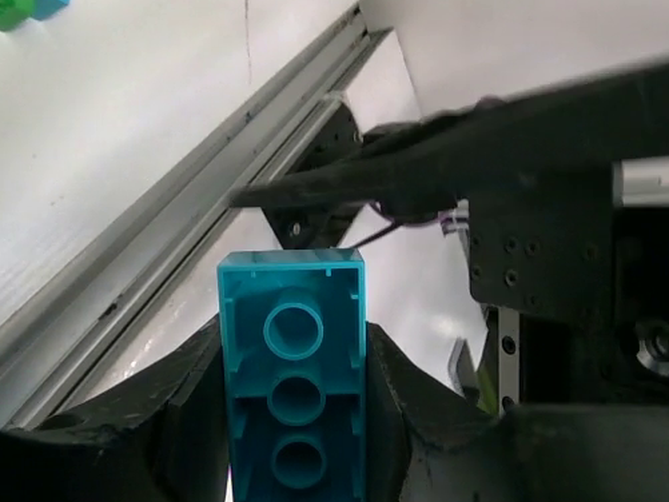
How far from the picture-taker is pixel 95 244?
335 millimetres

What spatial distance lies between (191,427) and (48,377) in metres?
0.274

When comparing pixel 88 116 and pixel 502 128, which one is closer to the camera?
pixel 502 128

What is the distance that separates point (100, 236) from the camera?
33.7 centimetres

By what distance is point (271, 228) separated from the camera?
0.475 meters

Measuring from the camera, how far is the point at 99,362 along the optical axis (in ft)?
1.112

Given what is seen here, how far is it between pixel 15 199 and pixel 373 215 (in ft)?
1.411

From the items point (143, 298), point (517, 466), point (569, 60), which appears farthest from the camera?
point (569, 60)

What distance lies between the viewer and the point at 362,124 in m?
0.634

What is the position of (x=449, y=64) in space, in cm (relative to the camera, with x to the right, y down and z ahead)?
(15.5, -25.2, 72.1)

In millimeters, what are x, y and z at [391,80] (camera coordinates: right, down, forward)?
(76, -226, 707)

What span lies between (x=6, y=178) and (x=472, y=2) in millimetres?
579

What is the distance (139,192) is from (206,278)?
0.083 meters

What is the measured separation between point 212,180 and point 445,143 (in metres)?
0.355

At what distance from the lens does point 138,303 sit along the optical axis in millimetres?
368

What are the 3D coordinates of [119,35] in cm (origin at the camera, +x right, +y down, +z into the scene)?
(-14.7, -14.7, 35.6)

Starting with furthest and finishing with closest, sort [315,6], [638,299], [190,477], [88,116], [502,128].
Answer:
1. [315,6]
2. [88,116]
3. [638,299]
4. [502,128]
5. [190,477]

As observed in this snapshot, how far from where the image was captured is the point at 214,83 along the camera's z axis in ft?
1.420

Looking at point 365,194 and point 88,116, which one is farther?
point 88,116

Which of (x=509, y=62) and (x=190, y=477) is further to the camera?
(x=509, y=62)

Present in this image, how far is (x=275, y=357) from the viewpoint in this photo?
0.117 meters

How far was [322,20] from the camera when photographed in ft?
1.917
